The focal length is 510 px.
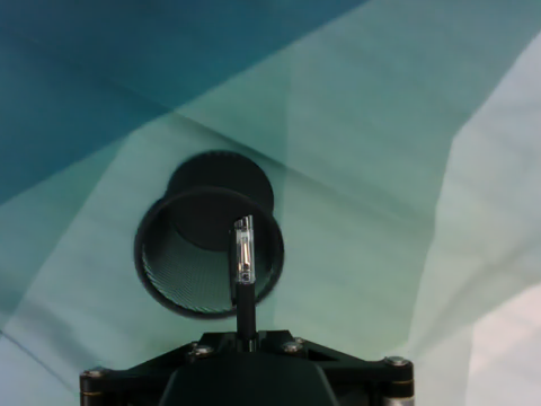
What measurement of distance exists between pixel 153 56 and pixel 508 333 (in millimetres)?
367

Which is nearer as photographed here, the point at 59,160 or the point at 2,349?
the point at 59,160

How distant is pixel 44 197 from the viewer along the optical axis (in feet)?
1.27

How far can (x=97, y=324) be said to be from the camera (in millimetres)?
427

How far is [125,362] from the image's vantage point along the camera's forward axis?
1.446 feet

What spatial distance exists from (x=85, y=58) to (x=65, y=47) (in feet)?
0.05

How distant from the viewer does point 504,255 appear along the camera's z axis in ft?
1.37

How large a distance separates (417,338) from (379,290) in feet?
0.20

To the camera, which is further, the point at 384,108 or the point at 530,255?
the point at 530,255

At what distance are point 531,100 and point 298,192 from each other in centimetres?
17.9

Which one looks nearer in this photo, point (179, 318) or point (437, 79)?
point (437, 79)

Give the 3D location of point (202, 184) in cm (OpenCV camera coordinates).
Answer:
(-4.1, -1.1, 30.6)

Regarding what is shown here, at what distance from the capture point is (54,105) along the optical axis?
364 mm

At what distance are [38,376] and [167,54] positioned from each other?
0.30 m

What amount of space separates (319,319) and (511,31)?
26.0cm

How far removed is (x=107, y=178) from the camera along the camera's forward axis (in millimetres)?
384

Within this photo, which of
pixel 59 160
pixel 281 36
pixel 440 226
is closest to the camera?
pixel 281 36

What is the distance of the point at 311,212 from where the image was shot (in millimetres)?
399

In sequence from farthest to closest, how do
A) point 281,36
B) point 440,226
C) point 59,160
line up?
1. point 440,226
2. point 59,160
3. point 281,36

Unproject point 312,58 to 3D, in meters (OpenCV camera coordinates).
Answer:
(0.030, -0.101, 0.360)

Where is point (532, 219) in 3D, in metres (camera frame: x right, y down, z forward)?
(0.204, 0.013, 0.408)

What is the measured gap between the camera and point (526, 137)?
0.39m

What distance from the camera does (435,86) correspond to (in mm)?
370
